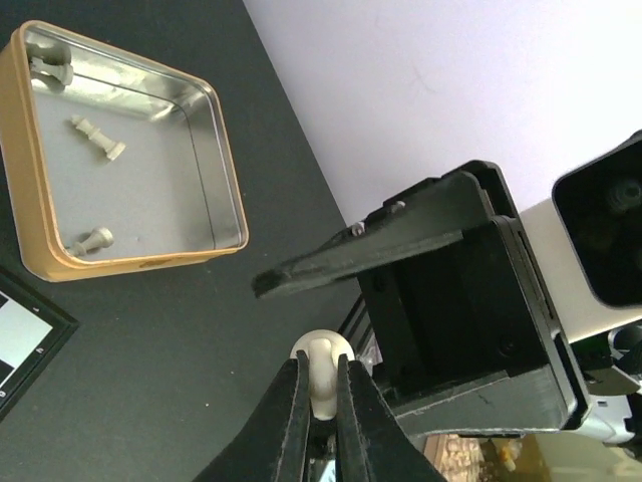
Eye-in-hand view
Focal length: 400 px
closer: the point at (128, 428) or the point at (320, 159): The point at (128, 428)
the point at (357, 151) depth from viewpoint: 69.0 centimetres
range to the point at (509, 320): 13.1 centimetres
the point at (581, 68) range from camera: 51.8 centimetres
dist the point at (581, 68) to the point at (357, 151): 33.9 centimetres
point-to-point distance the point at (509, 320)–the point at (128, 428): 31.2 centimetres
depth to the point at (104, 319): 32.0 centimetres
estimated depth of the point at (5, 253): 27.4 centimetres
